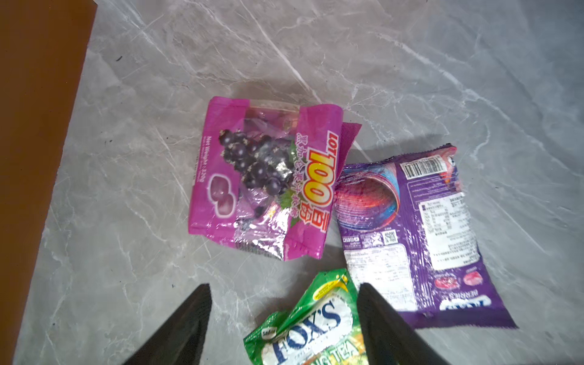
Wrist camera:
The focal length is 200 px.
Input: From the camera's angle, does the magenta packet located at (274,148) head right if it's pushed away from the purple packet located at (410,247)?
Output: no
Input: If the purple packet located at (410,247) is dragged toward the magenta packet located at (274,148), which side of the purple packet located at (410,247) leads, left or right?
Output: left
